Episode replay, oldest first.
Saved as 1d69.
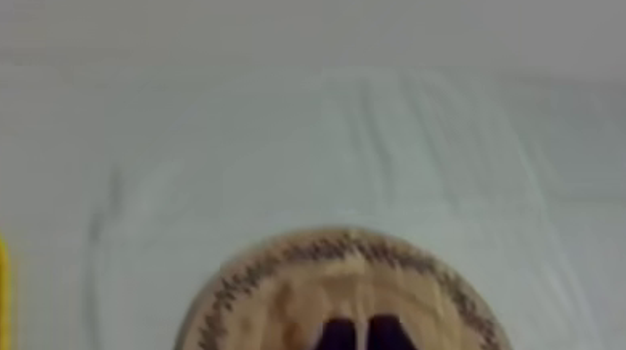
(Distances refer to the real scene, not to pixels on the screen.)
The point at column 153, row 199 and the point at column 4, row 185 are 15.4cm apart.
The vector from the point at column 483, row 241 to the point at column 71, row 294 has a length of 46.7cm.
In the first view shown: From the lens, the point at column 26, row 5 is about 58.9cm away.
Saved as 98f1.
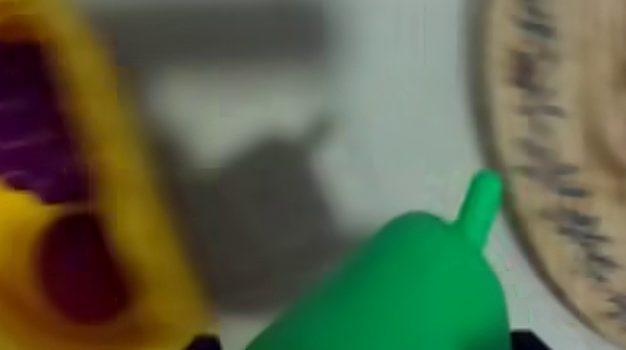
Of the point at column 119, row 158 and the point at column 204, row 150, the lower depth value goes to the point at column 119, row 158.
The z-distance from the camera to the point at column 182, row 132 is 29.1cm.
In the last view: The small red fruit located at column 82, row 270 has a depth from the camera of 28.5cm.
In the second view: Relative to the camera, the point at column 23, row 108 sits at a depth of 26.1cm.
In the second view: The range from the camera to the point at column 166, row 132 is 29.2cm.
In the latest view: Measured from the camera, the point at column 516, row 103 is 26.7cm away.
